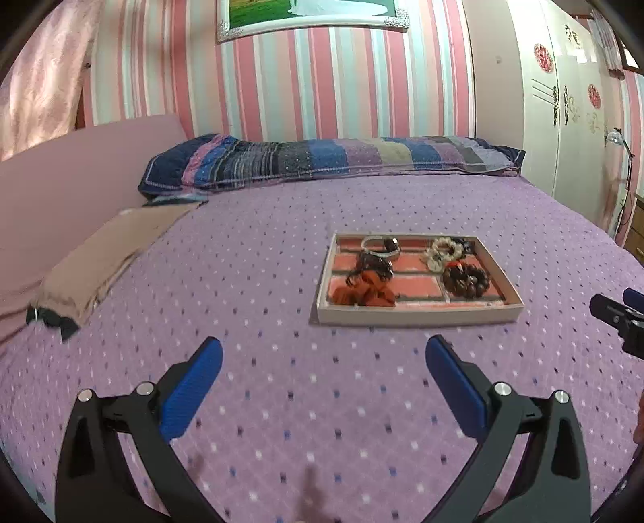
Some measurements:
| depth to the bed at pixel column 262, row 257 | 54.7 centimeters |
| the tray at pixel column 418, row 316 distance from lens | 32.5 centimeters |
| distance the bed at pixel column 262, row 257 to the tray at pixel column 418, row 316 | 36.1 centimeters |
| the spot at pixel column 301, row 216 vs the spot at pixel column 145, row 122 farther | The spot at pixel column 145, row 122 |
